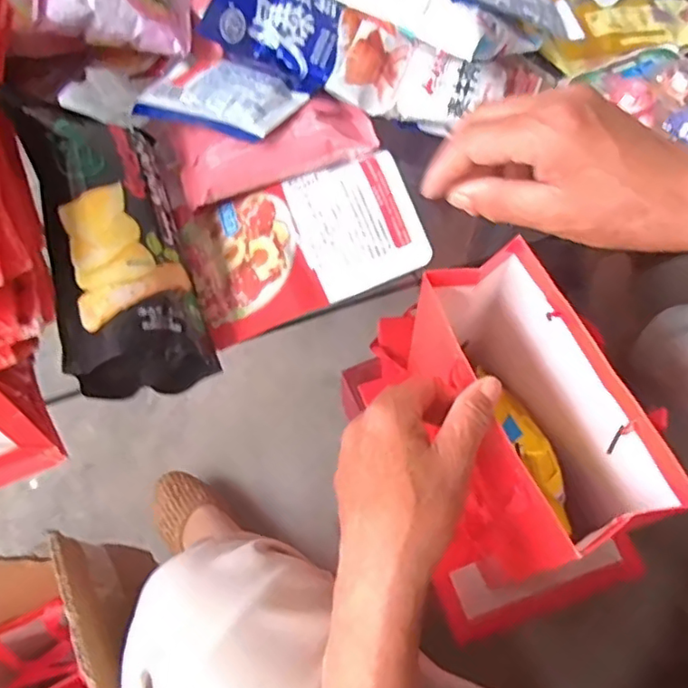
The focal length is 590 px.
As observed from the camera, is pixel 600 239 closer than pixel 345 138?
Yes

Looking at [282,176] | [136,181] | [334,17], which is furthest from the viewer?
[334,17]

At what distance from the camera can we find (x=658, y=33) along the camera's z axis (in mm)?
488

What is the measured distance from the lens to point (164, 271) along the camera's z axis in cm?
33.6

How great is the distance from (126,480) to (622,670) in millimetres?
672

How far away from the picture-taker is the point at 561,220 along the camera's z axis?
0.288 m

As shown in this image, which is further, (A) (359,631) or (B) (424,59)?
(B) (424,59)

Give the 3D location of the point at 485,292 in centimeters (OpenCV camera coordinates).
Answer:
(11.2, -4.0, 46.7)

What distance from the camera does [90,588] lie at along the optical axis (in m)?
0.387

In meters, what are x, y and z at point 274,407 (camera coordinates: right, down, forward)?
(-0.101, 0.093, 0.865)

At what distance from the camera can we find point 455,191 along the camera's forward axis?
0.318 metres

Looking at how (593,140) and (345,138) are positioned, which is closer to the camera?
(593,140)

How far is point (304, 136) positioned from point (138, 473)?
0.593m

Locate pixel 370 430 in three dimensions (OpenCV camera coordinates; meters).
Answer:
(0.014, 0.046, 0.318)

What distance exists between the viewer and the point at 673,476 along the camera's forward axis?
32.9 cm

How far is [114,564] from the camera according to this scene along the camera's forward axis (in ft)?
1.502

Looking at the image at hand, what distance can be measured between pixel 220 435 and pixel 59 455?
1.596 feet

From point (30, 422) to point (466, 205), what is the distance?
0.898 feet

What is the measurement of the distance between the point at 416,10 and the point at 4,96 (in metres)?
0.276

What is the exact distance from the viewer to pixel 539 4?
0.432m

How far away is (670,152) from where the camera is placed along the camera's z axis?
0.882 feet

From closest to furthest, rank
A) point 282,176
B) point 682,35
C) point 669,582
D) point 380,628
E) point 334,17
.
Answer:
1. point 380,628
2. point 282,176
3. point 334,17
4. point 682,35
5. point 669,582

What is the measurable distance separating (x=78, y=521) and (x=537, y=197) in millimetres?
728
